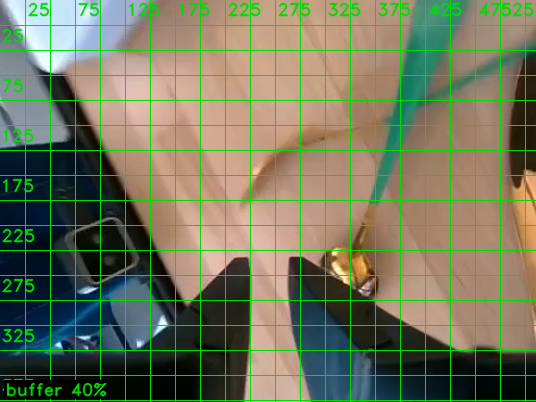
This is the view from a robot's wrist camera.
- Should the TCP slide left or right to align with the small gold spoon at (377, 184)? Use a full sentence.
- The small gold spoon at (377, 184) lies to the gripper's right.
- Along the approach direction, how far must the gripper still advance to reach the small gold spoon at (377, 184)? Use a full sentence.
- Counting only the direction the gripper points, the small gold spoon at (377, 184) is ahead of the jaw tips by 8.1cm.
